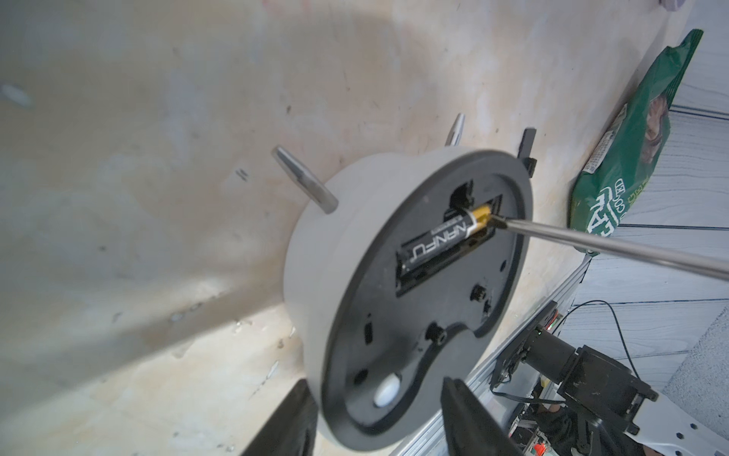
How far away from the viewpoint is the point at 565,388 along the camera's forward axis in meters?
0.368

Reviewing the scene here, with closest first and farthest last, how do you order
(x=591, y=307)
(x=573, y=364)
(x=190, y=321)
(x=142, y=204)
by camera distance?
(x=142, y=204) < (x=190, y=321) < (x=573, y=364) < (x=591, y=307)

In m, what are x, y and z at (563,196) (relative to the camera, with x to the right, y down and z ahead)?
(0.224, -0.049, 0.300)

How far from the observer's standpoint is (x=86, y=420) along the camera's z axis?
0.082 m

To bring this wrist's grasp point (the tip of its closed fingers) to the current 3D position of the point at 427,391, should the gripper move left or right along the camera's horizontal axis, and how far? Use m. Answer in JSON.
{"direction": "right", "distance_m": 0.023}

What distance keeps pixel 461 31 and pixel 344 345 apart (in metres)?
0.136

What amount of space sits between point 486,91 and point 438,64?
0.043 meters

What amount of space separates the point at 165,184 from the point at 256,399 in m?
0.101

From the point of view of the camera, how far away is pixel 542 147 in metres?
0.216

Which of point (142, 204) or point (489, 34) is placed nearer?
point (142, 204)

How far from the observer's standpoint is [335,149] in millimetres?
101

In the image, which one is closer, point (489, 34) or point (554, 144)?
point (489, 34)

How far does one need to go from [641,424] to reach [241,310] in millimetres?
471

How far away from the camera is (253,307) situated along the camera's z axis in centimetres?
10.5

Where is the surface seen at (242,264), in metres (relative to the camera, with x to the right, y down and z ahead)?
(-0.048, 0.008, 0.095)

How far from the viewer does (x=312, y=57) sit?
84 millimetres

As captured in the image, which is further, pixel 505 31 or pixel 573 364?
pixel 573 364

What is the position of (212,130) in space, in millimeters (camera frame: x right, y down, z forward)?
(-47, -30, 75)

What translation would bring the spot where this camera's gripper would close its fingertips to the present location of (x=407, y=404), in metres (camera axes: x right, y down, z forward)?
(0.014, 0.011, 0.007)

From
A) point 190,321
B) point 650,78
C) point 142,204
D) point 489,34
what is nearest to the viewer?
point 142,204

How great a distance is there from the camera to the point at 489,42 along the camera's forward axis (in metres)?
0.131

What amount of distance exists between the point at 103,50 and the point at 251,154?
36mm

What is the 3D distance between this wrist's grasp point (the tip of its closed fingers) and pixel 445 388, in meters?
0.026

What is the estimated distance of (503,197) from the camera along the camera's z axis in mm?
101

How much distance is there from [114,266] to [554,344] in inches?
19.79

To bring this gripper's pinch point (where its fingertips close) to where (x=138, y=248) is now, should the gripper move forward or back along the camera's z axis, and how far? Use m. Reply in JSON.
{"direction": "back", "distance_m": 0.021}

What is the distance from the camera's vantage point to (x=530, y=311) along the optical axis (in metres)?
0.409
